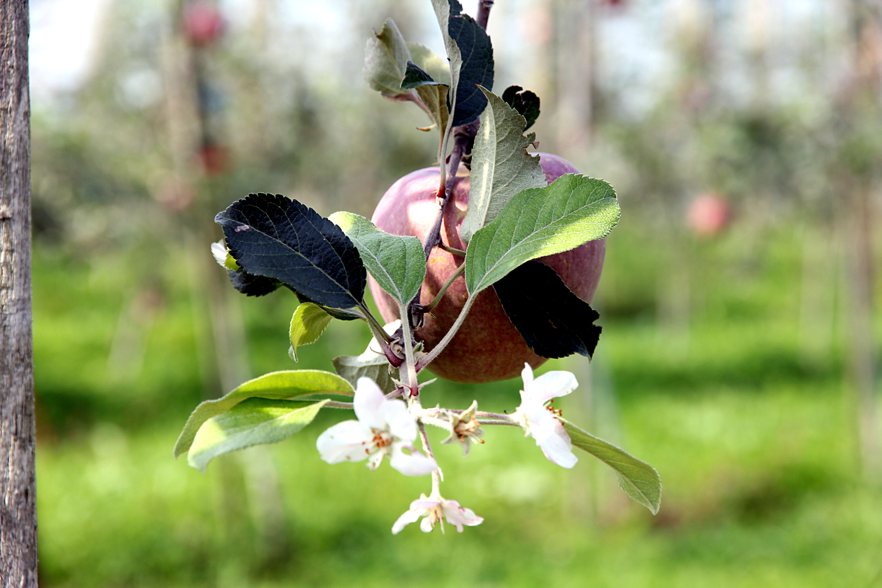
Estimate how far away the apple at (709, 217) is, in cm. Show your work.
Edges: (687, 214), (731, 214)
Actual span ~ 9.9 cm
Apparent span = 731 - 687 = 44 px
Focal length ~ 2810 px
Distance = focal length * actual span / apparent span = 2810 * 9.9 / 44 = 632.2 cm
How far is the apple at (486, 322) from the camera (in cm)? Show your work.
Edges: (368, 276), (599, 276)
Actual span ~ 7.8 cm
Apparent span = 599 - 368 = 231 px
Distance = focal length * actual span / apparent span = 2810 * 7.8 / 231 = 94.9 cm
